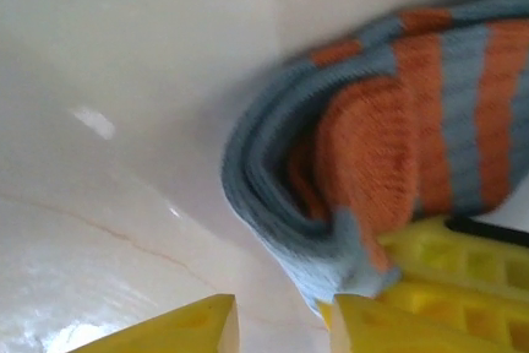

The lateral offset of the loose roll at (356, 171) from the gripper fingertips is 1.6cm to the right.
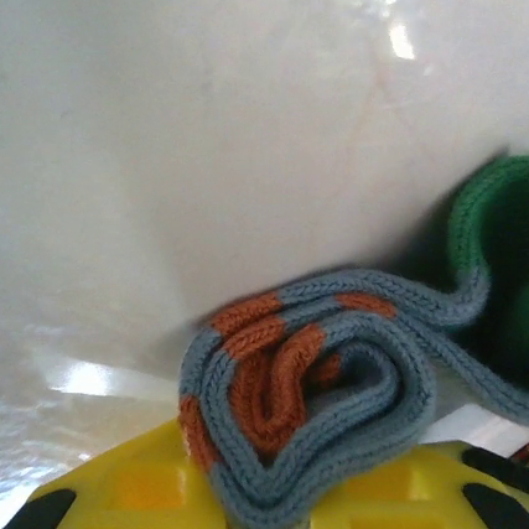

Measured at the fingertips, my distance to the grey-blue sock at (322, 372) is 2.7cm.
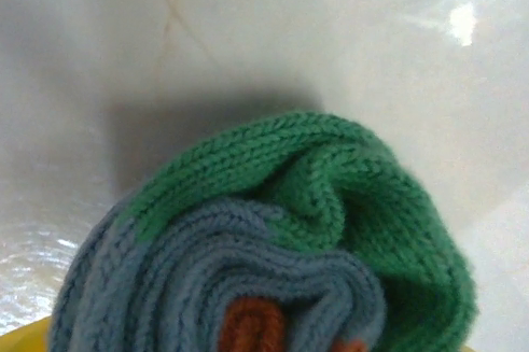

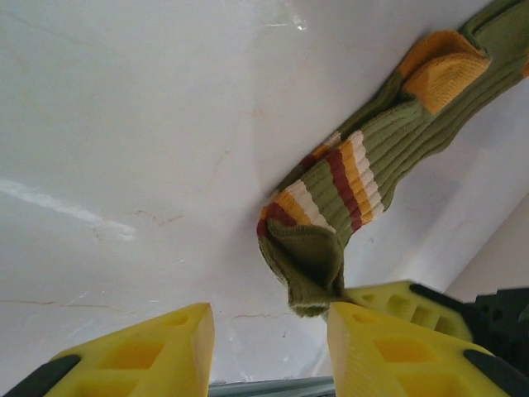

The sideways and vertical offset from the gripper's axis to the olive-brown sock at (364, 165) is 5.8cm to the right and 0.4cm up.
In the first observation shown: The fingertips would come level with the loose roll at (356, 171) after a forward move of 2.7cm.
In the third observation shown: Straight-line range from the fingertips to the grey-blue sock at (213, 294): 3.6cm.
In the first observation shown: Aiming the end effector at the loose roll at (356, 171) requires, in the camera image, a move up.
